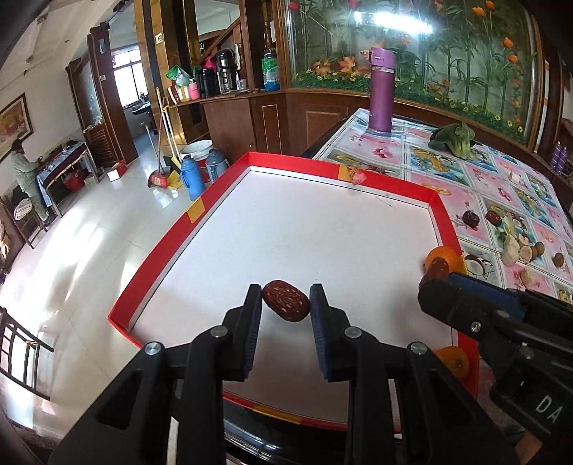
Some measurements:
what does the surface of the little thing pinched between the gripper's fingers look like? it's dark reddish-brown and looks wrinkled and a bit shiny.
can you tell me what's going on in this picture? a black gripper is holding a small dark reddish-brown item over a white tray with a red rim, next to a table with a colorful cloth in a bright room.
how far away is the red-rimmed tray at pixel column 441, row 211 from the camera in this shot
Measure in centimetres. 20.9 cm
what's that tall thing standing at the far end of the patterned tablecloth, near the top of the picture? a purple bottle
distance camera the spot at column 116, row 179
Measure in centimetres. 231.4 cm
What is the depth value of the purple bottle at pixel column 381, row 89? Measure in centimetres. 40.6 cm
